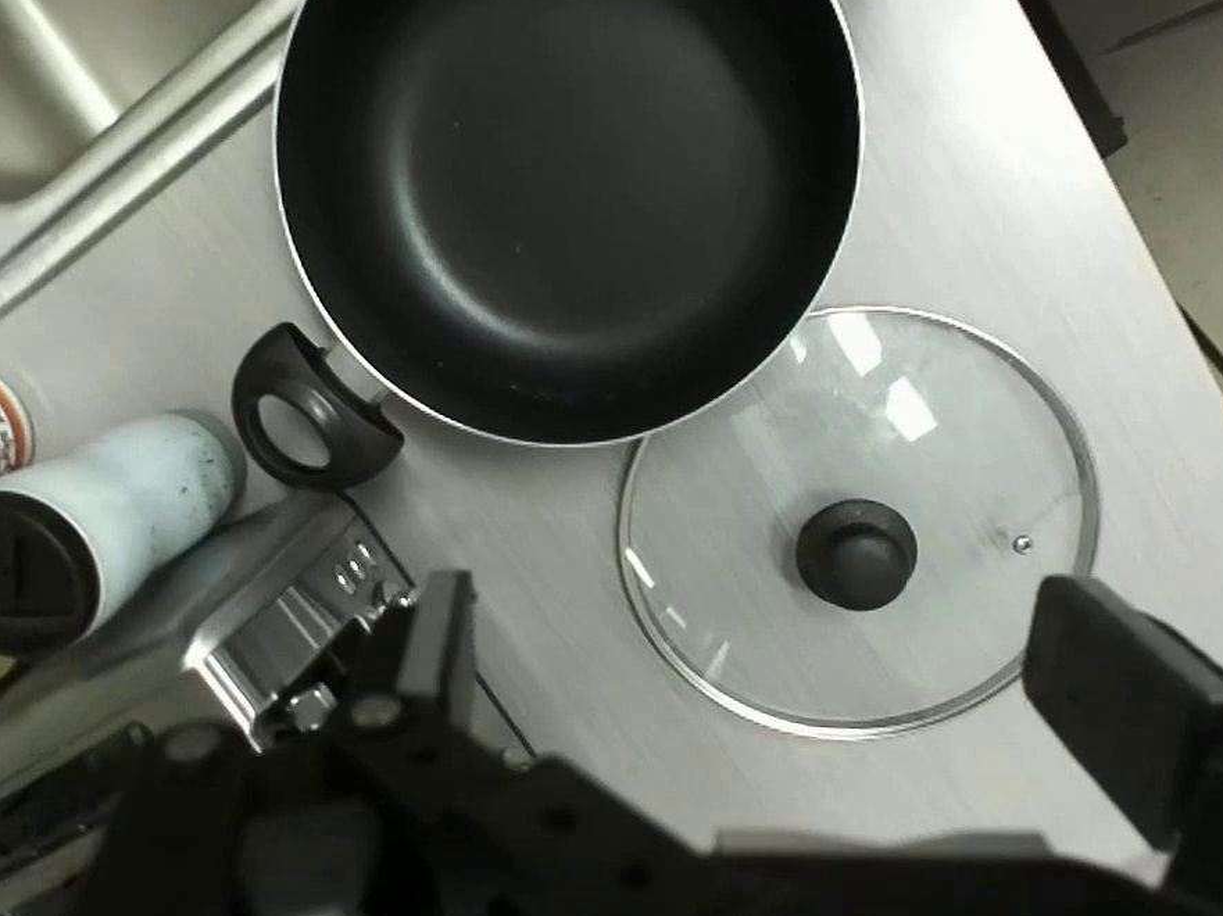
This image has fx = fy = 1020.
How wide does the hand have to open to take the knob at 855,554 (cm)? No need to be exact. Number only.
6

If you measured straight from the knob at 855,554 to the toaster at 222,615 with a ruler, what would you get (cm)? No need to be exact. Number only.
31

